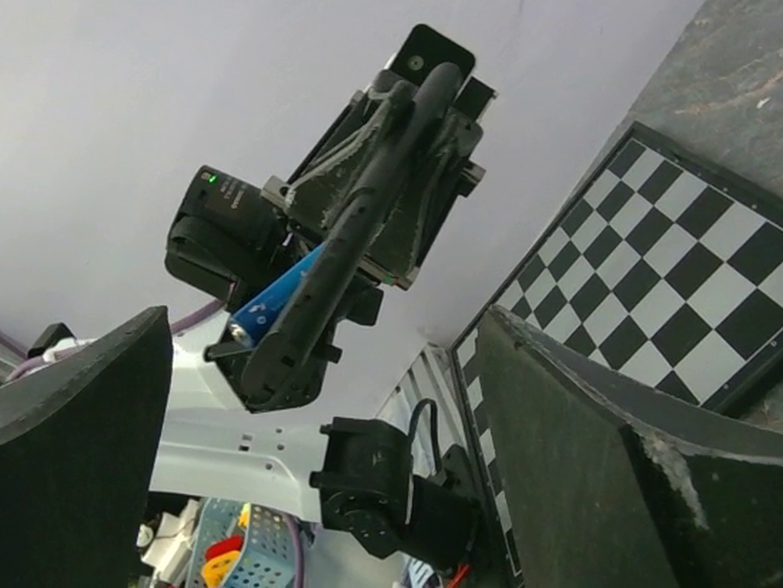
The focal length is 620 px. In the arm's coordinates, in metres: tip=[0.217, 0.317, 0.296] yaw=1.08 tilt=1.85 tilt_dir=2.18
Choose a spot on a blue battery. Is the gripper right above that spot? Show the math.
Blue battery: pixel (251, 320)
Spot straight below the gripper: (324, 316)
Gap right in the picture: about -0.016 m
Gap up in the picture: about 0.012 m
Picture right, in the arm's axes = (cos(yaw), sin(yaw)) = (cos(1.08), sin(1.08)) = (0.471, 0.882)
Picture up, in the arm's axes = (-sin(yaw), cos(yaw)) = (-0.882, 0.471)
Move = gap right * picture right + gap up * picture up = -0.016 * (0.471, 0.882) + 0.012 * (-0.882, 0.471) = (-0.018, -0.008) m
Target = tip + move = (0.217, 0.317) + (-0.018, -0.008) = (0.199, 0.309) m
Length of the move = sqrt((-0.018)^2 + (-0.008)^2) = 0.01970 m
Lined up (within 0.02 m)? 0.01970 < 0.02, so yes
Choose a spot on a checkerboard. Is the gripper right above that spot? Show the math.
Checkerboard: pixel (683, 277)
Spot straight below the gripper: (324, 316)
Gap right in the picture: about 0.052 m
Gap up in the picture: about 0.264 m
Picture right, in the arm's axes = (cos(yaw), sin(yaw)) = (cos(1.08), sin(1.08)) = (0.471, 0.882)
Picture up, in the arm's axes = (-sin(yaw), cos(yaw)) = (-0.882, 0.471)
Move = gap right * picture right + gap up * picture up = 0.052 * (0.471, 0.882) + 0.264 * (-0.882, 0.471) = (-0.208, 0.170) m
Target = tip + move = (0.217, 0.317) + (-0.208, 0.170) = (0.009, 0.487) m
Length of the move = sqrt((-0.208)^2 + 0.170^2) = 0.269 m
Lined up (within 0.02 m)? 0.269 >= 0.02, so no
